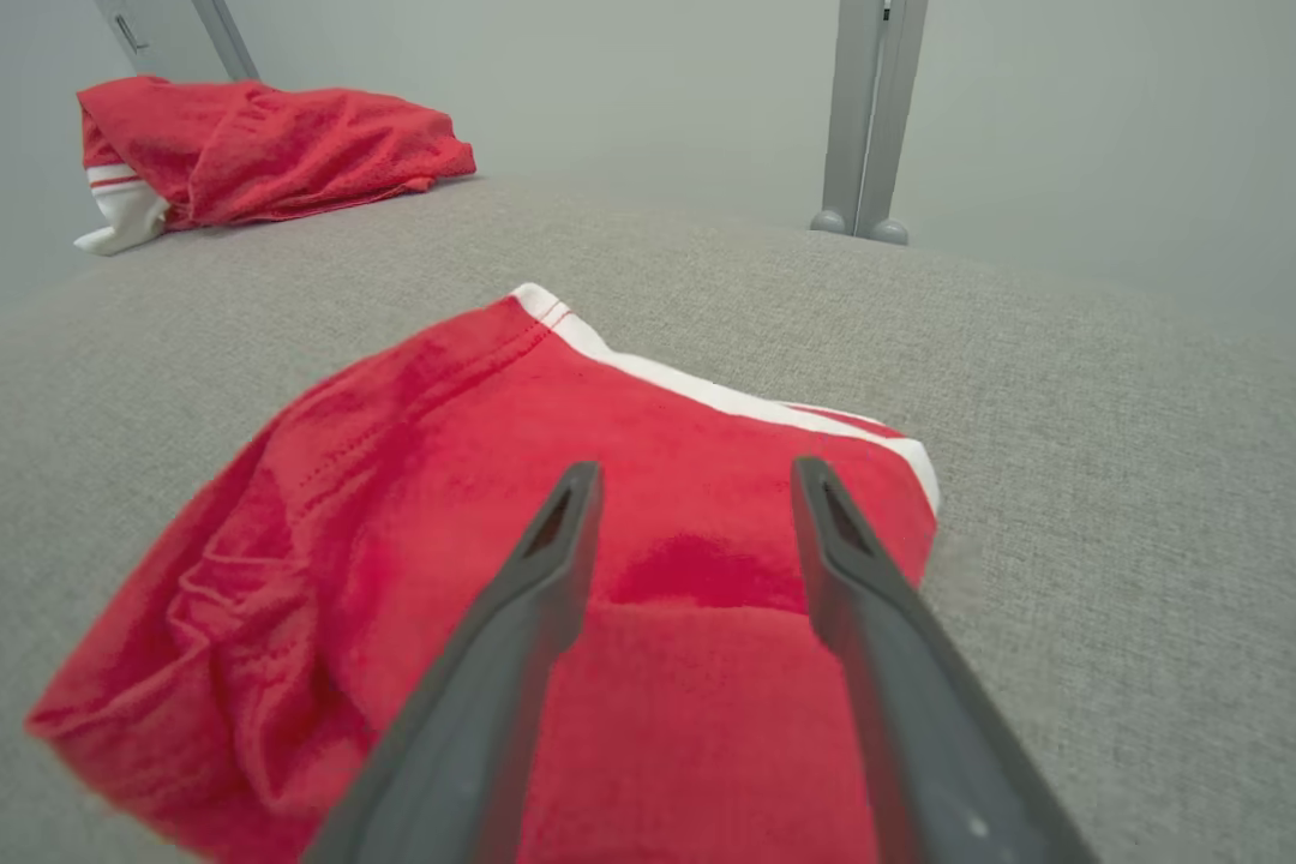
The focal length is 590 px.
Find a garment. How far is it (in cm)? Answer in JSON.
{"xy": [208, 154], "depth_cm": 37.1}
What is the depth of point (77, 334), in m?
0.322
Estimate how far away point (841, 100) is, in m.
0.562
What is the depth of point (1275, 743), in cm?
13.3
